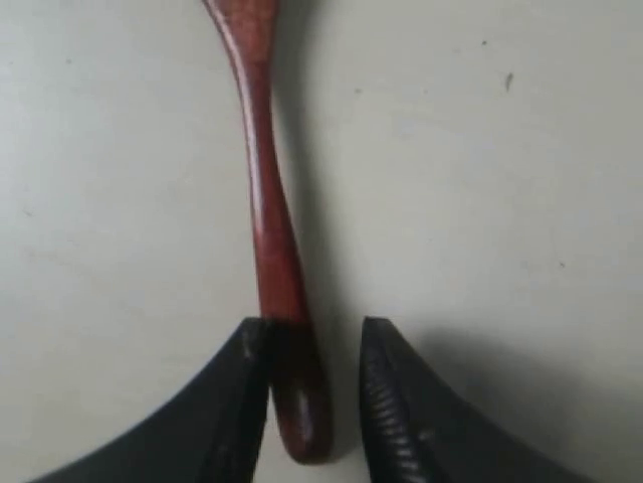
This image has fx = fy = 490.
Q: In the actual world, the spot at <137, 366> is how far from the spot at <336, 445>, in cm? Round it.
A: 6 cm.
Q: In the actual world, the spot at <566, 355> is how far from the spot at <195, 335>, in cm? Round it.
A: 10 cm.
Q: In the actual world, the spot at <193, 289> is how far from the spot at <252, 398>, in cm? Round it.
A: 5 cm.
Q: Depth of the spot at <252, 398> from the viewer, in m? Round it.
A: 0.09 m.
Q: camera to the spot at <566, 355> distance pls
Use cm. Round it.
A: 14 cm.
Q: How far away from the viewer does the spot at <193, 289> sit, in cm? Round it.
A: 14 cm.
